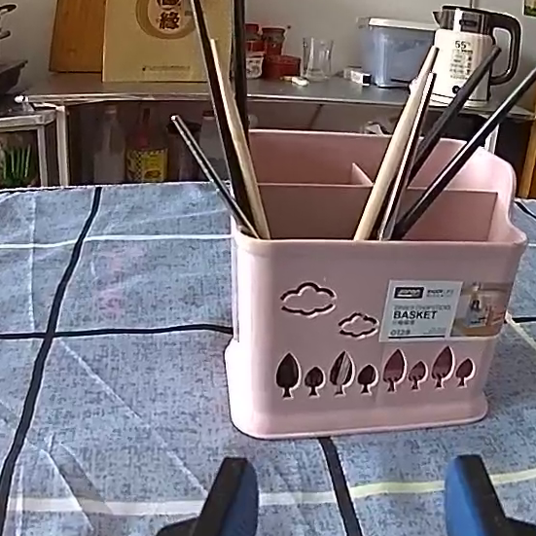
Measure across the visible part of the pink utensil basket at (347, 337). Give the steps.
Actual size ≈ 13.8 cm
Opposite edges: (234, 281), (509, 297)
Size in pixels = √((509 − 234)² + (297 − 281)²) = 275 px
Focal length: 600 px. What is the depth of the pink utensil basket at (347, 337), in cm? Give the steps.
Depth = focal length × actual size / size in pixels = 600 × 13.8 / 275 = 30.1 cm
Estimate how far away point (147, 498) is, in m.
0.256
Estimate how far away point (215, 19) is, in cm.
125.5
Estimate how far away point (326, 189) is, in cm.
29.9
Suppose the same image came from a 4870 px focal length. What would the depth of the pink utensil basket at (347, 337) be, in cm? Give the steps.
Depth = focal length × actual size / size in pixels = 4870 × 13.8 / 275 = 244.4 cm
